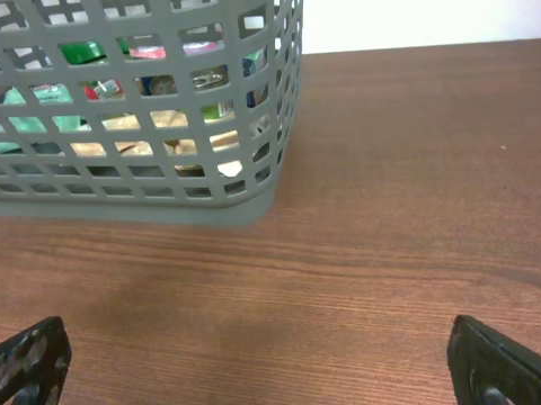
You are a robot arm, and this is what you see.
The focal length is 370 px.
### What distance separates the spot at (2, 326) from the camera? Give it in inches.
The spot at (2, 326) sits about 11in away.

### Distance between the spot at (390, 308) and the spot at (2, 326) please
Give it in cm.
It's about 29cm.

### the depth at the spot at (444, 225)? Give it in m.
The depth is 0.30m.

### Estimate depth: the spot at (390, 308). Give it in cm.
It's about 25cm away.

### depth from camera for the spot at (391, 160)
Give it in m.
Depth: 0.36m.

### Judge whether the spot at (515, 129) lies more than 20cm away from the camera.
yes

